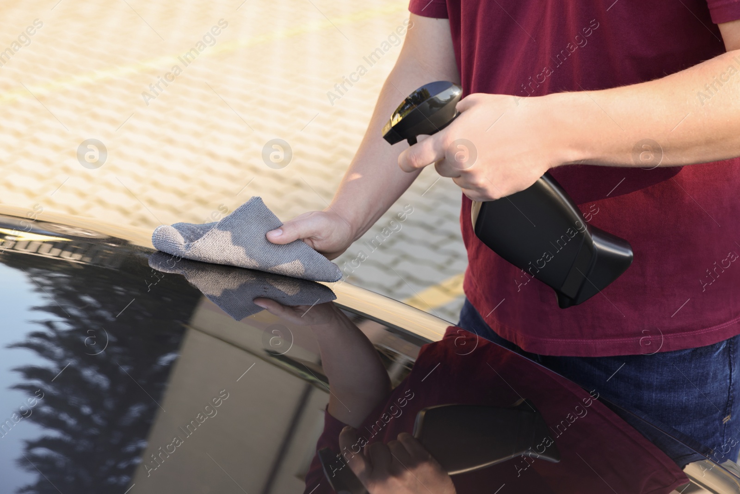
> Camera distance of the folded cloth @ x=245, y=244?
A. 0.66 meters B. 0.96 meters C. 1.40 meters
B
